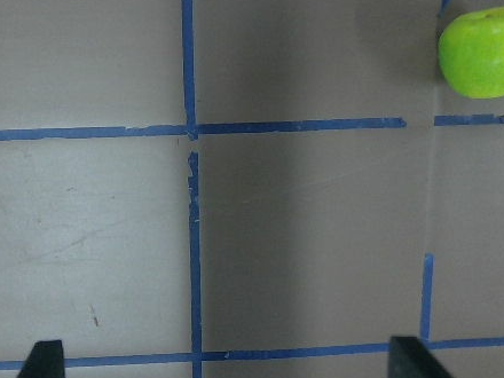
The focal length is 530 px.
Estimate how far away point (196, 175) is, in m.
0.520
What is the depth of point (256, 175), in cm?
52.2
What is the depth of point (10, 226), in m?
0.522
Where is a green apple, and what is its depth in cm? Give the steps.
Location: (490, 48)
Edges: (483, 11), (499, 95)
Apparent size = √((499 - 483)² + (95 - 11)²) = 86 px
True size ≈ 7.5 cm
Depth = focal length · true size / apparent size = 530 · 7.5 / 86 = 46.2 cm
